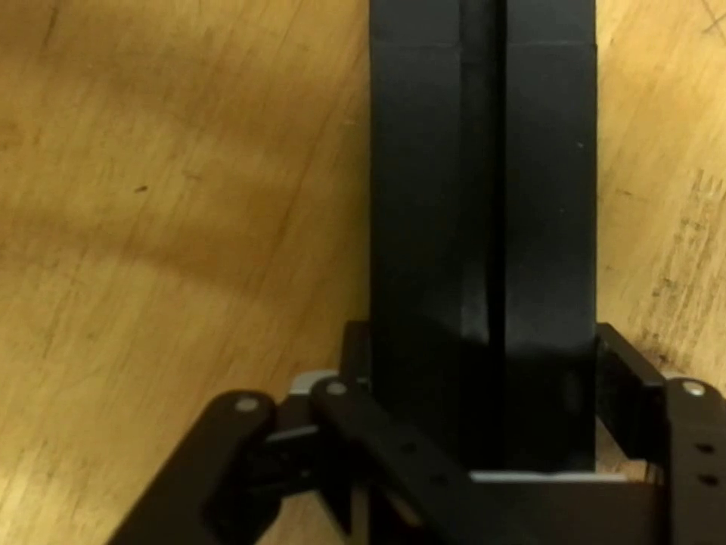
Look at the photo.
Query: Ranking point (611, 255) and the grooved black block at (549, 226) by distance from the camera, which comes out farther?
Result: point (611, 255)
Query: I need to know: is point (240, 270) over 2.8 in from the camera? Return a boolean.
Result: true
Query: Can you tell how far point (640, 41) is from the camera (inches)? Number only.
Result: 6.6
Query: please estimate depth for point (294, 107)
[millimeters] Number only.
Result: 169
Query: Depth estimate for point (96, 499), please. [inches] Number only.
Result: 6.6
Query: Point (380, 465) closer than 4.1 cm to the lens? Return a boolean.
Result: false
